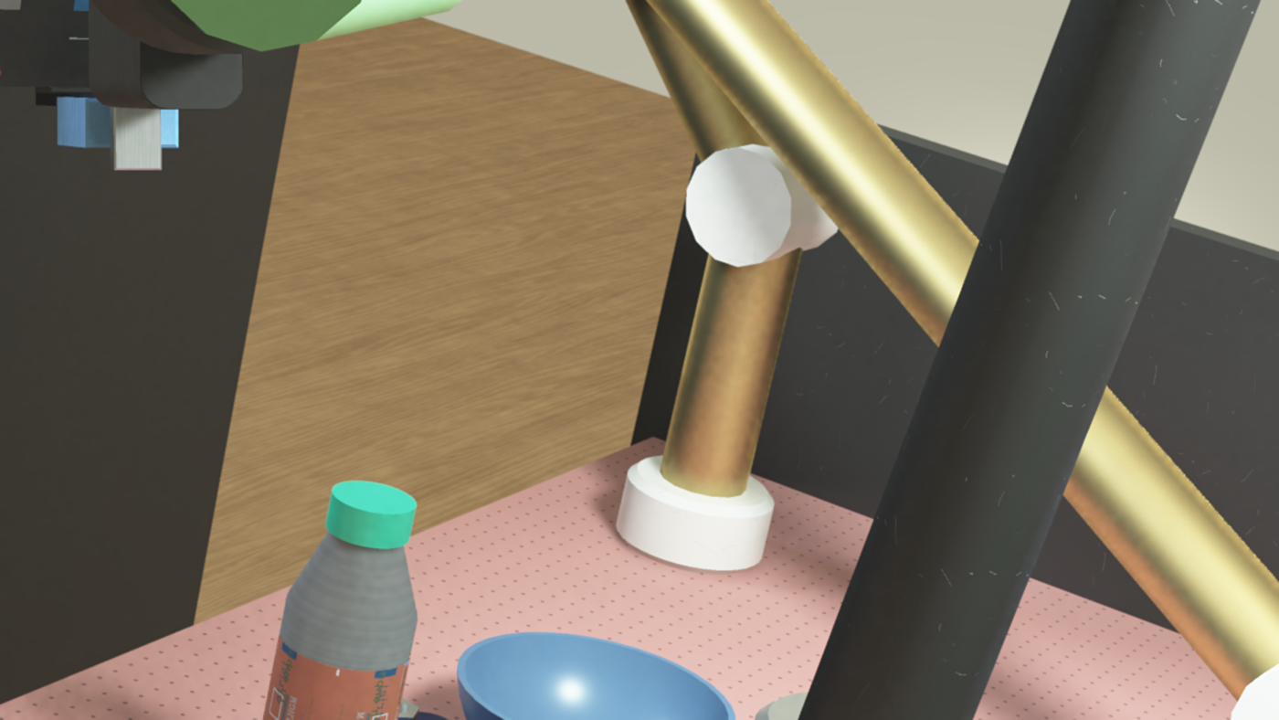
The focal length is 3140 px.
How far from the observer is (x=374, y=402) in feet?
12.90

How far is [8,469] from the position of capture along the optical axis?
164.4 centimetres

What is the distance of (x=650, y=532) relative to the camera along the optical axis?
4.897 feet

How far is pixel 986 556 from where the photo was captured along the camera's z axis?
2.822 ft

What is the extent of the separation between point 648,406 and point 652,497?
0.622 ft

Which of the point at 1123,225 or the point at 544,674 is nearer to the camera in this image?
the point at 1123,225

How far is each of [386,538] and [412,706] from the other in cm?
17.9

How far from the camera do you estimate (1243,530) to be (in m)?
1.53

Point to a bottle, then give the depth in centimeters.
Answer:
(349, 614), 109.0 centimeters

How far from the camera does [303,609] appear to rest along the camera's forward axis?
109.6 cm

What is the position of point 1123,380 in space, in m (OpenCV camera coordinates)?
(0.238, 0.010, 1.548)

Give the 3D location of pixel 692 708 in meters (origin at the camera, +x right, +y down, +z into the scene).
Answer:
(0.022, 0.141, 1.267)

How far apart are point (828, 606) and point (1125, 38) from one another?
706 mm

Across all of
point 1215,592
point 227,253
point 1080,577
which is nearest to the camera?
point 1215,592

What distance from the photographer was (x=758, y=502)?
1.50 metres

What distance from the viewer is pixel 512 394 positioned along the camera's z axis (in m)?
4.08

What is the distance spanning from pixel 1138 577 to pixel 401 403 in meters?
2.75

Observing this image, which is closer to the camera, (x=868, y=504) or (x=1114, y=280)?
(x=1114, y=280)
